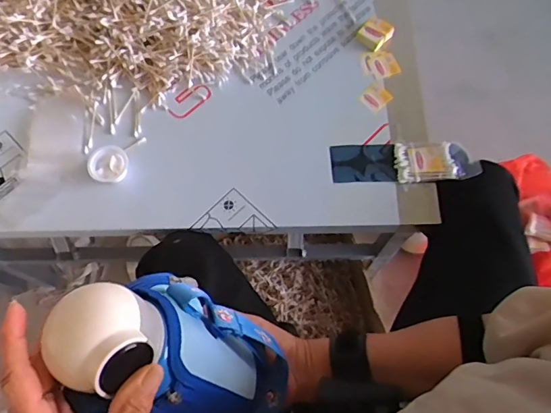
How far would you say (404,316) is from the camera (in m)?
0.755

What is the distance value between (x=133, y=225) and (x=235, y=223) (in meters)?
0.156

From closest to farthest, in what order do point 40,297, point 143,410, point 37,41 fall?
point 143,410, point 37,41, point 40,297

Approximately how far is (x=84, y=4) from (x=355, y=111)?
0.440 meters

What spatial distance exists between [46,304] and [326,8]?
84.8 cm

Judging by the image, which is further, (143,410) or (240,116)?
(240,116)

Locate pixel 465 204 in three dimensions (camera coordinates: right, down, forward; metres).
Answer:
(0.250, -0.003, 0.620)

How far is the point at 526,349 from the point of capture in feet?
1.203

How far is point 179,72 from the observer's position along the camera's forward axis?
700 millimetres

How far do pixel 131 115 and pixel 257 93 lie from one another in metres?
0.193

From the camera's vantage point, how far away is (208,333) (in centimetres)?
37.4

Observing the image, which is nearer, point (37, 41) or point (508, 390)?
point (508, 390)

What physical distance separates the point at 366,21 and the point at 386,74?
9.6 cm

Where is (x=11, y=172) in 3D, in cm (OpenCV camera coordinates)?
(-37.3, -4.8, 66.6)

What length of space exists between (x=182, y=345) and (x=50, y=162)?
17.66 inches

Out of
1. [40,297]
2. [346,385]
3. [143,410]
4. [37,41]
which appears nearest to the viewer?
[143,410]

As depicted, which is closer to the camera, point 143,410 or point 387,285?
point 143,410

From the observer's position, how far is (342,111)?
2.300 ft

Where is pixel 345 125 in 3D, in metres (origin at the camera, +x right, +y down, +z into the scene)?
(0.104, -0.120, 0.698)

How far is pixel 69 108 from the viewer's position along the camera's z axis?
70.3 centimetres

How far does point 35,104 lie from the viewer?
2.311 ft

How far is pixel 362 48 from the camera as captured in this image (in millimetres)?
733

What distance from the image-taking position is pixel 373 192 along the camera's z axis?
64.6cm
